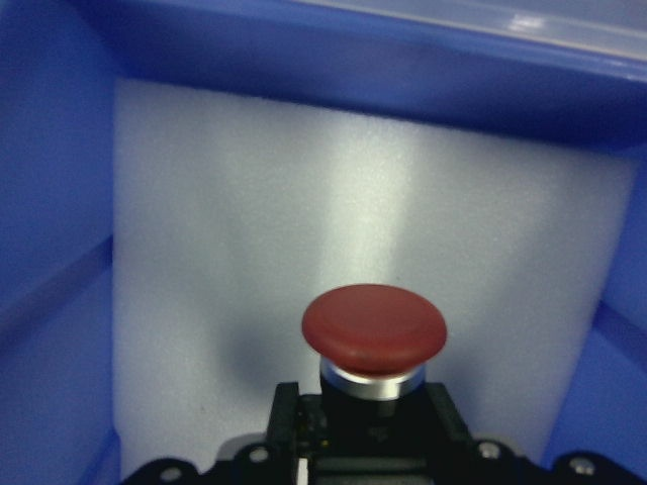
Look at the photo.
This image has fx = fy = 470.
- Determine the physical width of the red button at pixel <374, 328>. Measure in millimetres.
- That'd be about 41 millimetres.
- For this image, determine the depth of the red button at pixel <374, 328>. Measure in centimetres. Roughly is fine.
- Maybe 13 centimetres.
